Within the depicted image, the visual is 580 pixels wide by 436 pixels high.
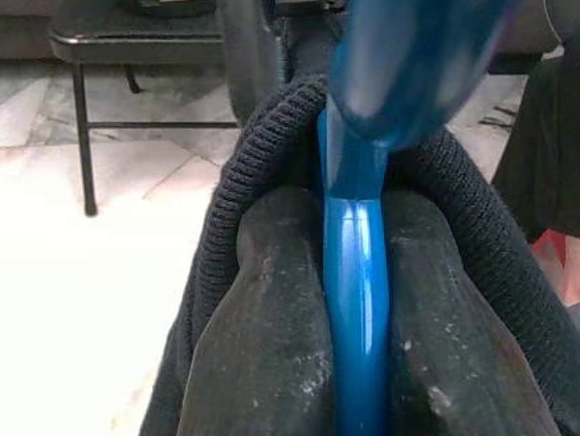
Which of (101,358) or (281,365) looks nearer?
(281,365)

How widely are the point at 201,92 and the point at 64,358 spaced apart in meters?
0.71

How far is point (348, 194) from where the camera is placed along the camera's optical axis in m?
0.07

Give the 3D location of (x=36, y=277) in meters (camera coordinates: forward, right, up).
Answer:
(0.968, -0.457, -0.107)

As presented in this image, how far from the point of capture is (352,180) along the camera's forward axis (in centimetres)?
7.1

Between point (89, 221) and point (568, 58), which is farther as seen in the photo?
point (89, 221)

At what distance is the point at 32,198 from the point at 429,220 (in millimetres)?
1147

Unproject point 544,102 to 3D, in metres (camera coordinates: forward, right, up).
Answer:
(0.667, 0.328, 0.148)

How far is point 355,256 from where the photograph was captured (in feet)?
0.23

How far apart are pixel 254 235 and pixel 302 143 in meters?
0.02

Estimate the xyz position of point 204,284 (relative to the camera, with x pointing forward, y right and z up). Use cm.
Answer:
(10.4, -1.7, -1.3)

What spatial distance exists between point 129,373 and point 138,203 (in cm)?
35.8

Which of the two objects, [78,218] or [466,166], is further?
[78,218]

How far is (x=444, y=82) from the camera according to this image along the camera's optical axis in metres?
0.06

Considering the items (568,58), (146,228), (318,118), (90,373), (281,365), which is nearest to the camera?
(281,365)

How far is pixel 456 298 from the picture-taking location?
0.06 metres

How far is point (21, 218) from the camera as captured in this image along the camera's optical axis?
3.462ft

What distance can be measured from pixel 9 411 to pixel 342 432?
904mm

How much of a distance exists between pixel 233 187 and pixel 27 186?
115.2 cm

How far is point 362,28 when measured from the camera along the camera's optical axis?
60 millimetres

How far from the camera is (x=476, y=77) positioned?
66 mm

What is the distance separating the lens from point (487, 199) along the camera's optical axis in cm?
9.5

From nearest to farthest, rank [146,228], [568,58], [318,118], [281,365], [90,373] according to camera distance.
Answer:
[281,365] → [318,118] → [568,58] → [90,373] → [146,228]
